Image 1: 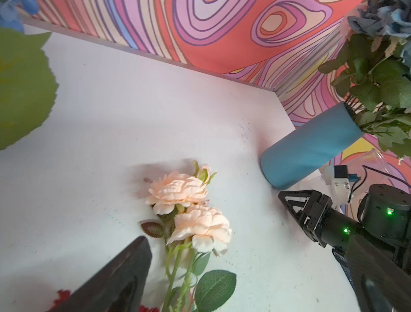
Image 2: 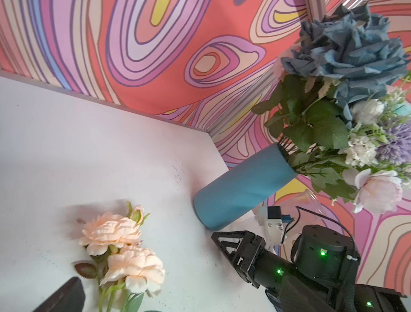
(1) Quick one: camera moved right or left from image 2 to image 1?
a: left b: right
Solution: a
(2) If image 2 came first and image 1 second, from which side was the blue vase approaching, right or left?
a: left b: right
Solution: a
